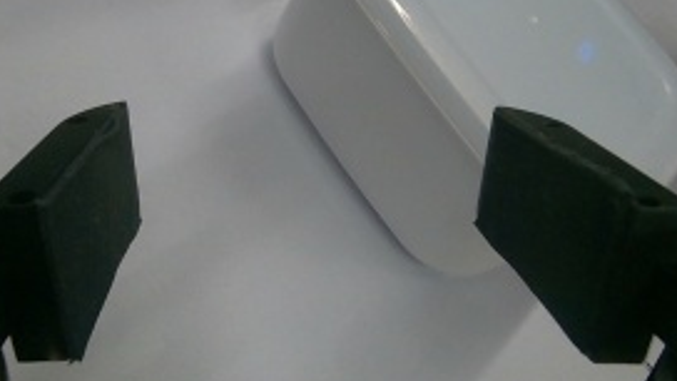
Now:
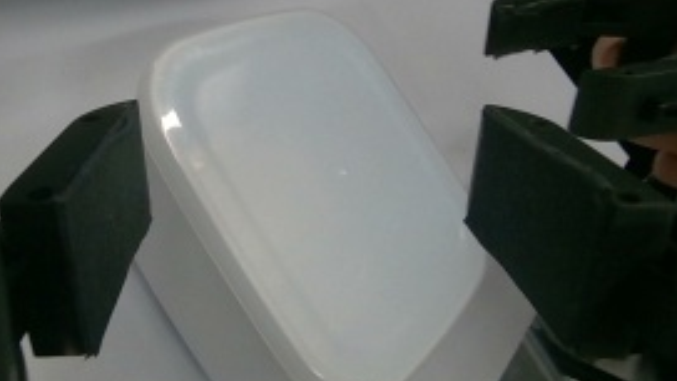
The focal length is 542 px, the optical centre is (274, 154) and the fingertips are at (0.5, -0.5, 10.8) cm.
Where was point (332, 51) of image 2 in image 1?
out of view
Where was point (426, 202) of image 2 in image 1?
[622, 58]
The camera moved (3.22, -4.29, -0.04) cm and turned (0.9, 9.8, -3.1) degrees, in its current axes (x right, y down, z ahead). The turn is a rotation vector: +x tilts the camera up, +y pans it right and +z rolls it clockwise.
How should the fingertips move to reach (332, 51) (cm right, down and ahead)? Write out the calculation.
Match in image 1: out of view, so can't triangulate
Depth by eye ≈ 20.9 cm
Right of the camera = (x - centre x) × depth / focal length = (332 - 274) × 20.9 / 542 = 2.2 cm
Down from the camera = (y - centre y) × depth / focal length = (51 - 154) × 20.9 / 542 = -4.0 cm
Offset = (right, down, depth) - fingertips = (2.2, -4.0, 20.9) - (0.5, -0.5, 10.8) = (1.7, -3.5, 10.1) cm
Would the fingertips close on that exact spot? no
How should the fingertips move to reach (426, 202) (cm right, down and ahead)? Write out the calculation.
Match in image 1: (622, 58)
Lens distortion: small
Corrected for the turn = (622, 58) rotated by (-0.9, -9.8, 3.1) degrees = (506, 90)
Parallax in y = 90 - 202 = -112 px
Pixels from centre = 90 - 154 = -64 px
Depth = (focal length × move down - pixels from centre × move ahead) / parallax = (542 × (-4.29) - (-64) × (-0.04)) / (-112) = (-2325.18 - 2.56) / (-112) = -2327.74 / (-112) = 20.8 cm
Right of the camera = (x - centre x) × depth / focal length = (426 - 274) × 20.8 / 542 = 5.8 cm
Down from the camera = (y - centre y) × depth / focal length = (202 - 154) × 20.8 / 542 = 1.8 cm
Offset = (right, down, depth) - fingertips = (5.8, 1.8, 20.8) - (0.5, -0.5, 10.8) = (5.3, 2.3, 10.0) cm
Would the fingertips close on that exact spot? no
